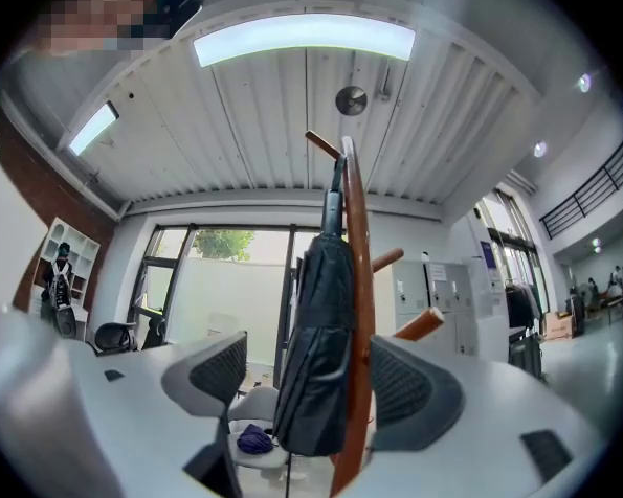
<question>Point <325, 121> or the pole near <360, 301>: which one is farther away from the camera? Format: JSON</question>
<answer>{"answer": "point <325, 121>"}</answer>
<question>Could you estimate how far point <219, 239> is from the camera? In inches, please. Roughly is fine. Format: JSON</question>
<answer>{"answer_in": 86}</answer>
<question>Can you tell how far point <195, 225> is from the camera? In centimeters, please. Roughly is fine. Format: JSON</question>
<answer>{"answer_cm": 229}</answer>
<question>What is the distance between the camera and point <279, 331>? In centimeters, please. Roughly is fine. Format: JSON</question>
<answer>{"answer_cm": 161}</answer>
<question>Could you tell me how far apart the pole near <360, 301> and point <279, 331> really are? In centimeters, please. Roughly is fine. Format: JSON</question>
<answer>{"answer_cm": 172}</answer>
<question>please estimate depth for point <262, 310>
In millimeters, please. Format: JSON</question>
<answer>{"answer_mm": 1743}</answer>
